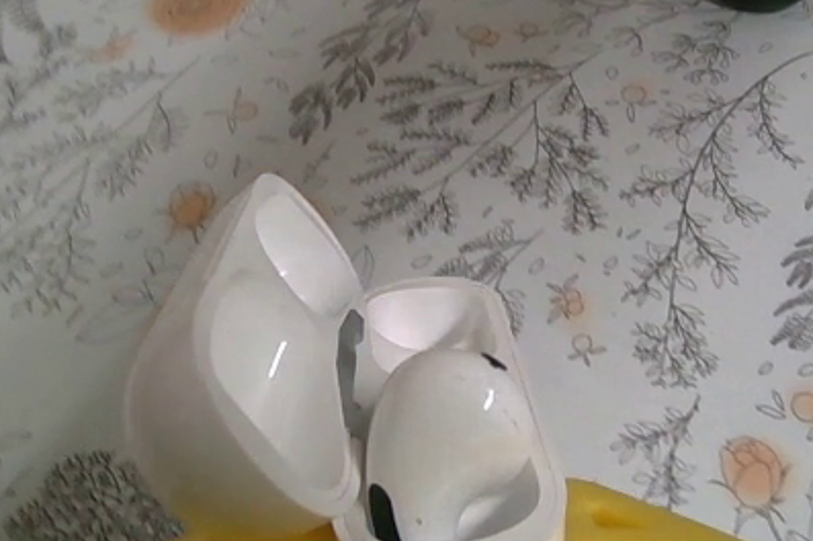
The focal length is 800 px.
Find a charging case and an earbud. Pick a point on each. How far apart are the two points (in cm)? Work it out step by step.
Charging case: pixel (265, 359), depth ≈ 7.0 cm
Earbud: pixel (453, 421), depth ≈ 6.8 cm
Offset in the image plane ≈ 1.7 cm
Depth offset = 7.0 − 6.8 = 0.2 cm
Total distance = √(offset in the image plane² + depth offset²) = √(1.7² + 0.2²) = 1.7 cm
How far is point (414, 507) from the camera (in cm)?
6.7
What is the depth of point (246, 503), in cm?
6.1
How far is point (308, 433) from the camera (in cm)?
6.9
